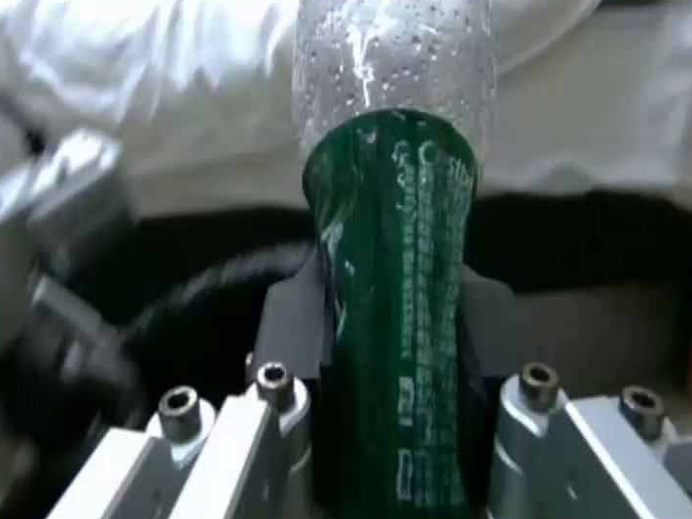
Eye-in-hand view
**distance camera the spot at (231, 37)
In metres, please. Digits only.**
0.612

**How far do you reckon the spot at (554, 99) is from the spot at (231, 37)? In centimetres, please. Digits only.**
46.3

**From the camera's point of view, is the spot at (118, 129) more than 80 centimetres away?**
no

